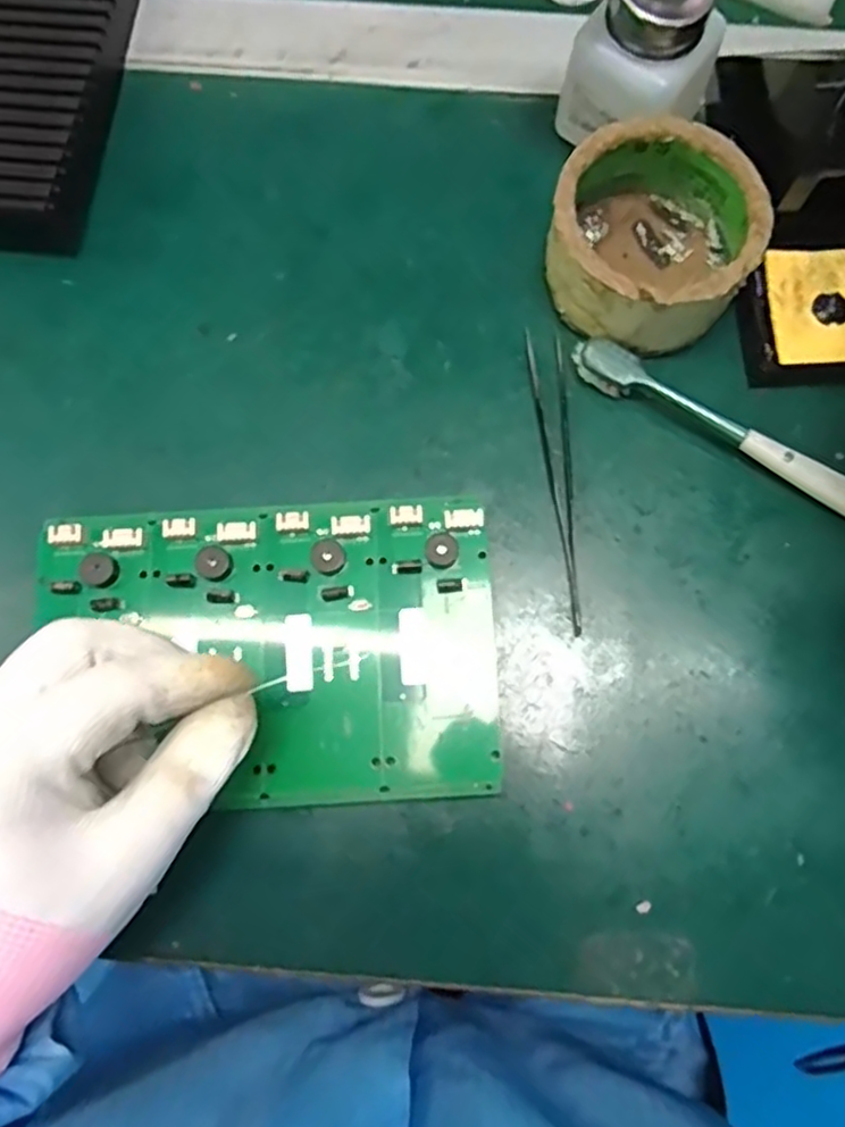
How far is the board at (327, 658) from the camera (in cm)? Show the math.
Opposite edges: (34, 614), (492, 591)
Physical size across the view ≈ 18.1 cm
Size in pixels = √((492 − 34)² + (614 − 591)²) = 459 px
Focal length ≈ 780 px
Distance = focal length × physical size ÷ size in pixels = 780 × 18.1 ÷ 459 = 30.8 cm
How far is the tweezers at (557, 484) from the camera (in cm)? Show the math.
Opposite edges: (528, 331), (573, 632)
Physical size across the view ≈ 12.9 cm
Size in pixels = √((573 − 528)² + (632 − 331)²) = 304 px
Distance = focal length × physical size ÷ size in pixels = 780 × 12.9 ÷ 304 = 33.1 cm
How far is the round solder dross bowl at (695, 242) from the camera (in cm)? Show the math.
Opposite edges: (655, 116), (655, 355)
Physical size across the view ≈ 10.2 cm
Size in pixels = 355 − 116 = 239 px
Distance = focal length × physical size ÷ size in pixels = 780 × 10.2 ÷ 239 = 33.3 cm
